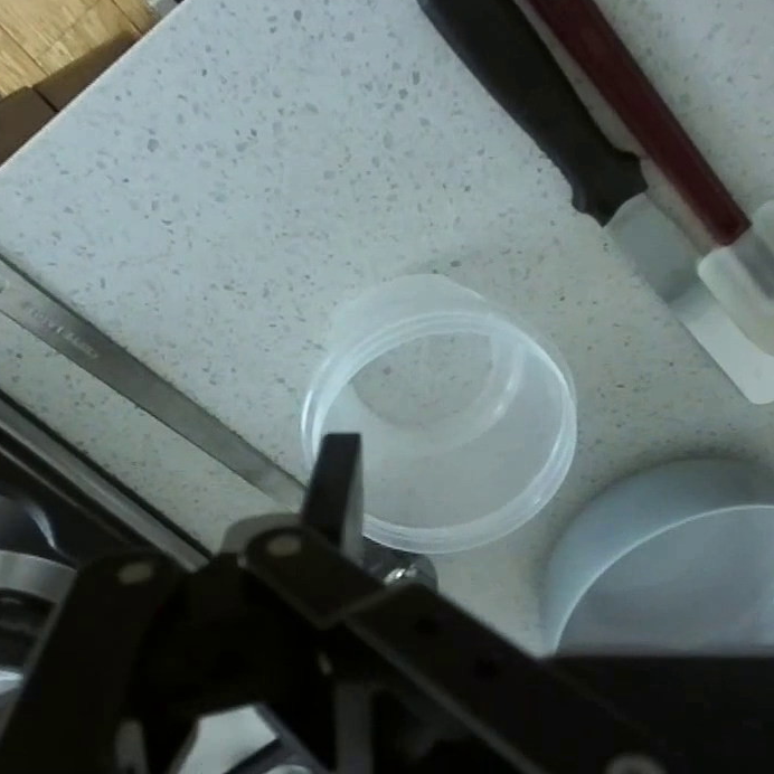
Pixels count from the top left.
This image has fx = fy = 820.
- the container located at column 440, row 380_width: 11cm.
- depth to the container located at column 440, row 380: 40cm.
